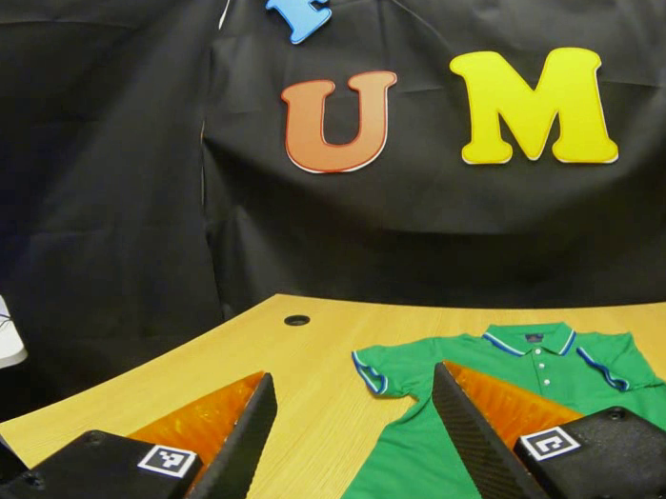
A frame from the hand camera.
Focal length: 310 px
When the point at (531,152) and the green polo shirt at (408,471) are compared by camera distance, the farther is the point at (531,152).
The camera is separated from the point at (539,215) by 45 cm.
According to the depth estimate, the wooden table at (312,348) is 48 cm from the camera.
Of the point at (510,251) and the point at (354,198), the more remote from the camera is the point at (354,198).
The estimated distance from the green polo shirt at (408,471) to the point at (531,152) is 56 cm.
